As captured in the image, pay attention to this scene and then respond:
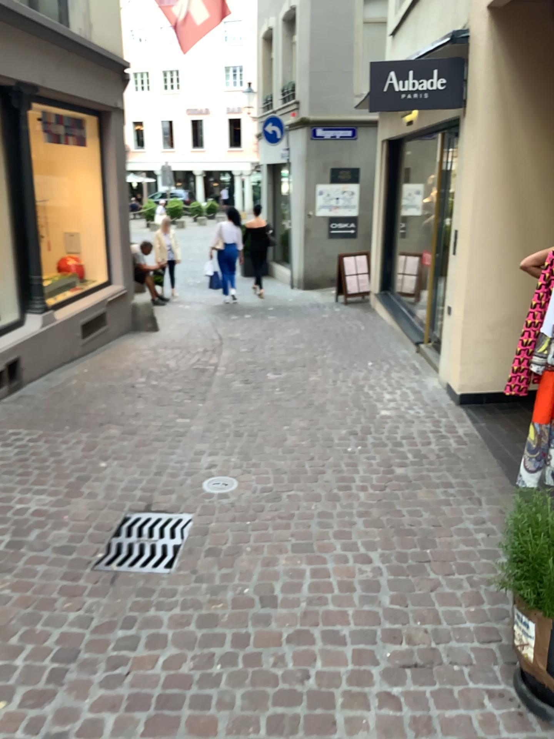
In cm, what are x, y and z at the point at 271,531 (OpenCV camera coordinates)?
(-2, 84, 310)

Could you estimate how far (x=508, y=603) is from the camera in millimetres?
2217

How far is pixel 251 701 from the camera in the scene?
201cm

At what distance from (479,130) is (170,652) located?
3.93 m

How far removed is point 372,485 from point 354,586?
1.00m

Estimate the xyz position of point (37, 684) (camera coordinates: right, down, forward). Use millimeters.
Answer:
(-804, 1088, 2102)

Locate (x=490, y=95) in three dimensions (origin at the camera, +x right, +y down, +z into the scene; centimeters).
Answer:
(151, -187, 438)

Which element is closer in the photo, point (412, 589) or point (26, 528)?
point (412, 589)

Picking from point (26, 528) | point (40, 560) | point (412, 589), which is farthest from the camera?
point (26, 528)

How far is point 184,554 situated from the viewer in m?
2.93

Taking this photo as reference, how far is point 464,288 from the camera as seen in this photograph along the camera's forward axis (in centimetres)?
472

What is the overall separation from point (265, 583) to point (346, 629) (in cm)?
44

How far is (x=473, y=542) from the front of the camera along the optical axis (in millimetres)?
2938

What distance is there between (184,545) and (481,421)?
2572 millimetres

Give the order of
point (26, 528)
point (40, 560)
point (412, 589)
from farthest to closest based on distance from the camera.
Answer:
point (26, 528) → point (40, 560) → point (412, 589)

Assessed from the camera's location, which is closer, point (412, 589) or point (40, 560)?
point (412, 589)

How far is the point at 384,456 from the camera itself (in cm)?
398

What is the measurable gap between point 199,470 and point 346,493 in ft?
3.07

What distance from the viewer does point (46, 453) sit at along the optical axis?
13.2ft

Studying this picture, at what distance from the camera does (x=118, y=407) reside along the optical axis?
495cm

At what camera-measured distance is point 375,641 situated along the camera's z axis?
2289 millimetres

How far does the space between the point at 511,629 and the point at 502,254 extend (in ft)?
10.4
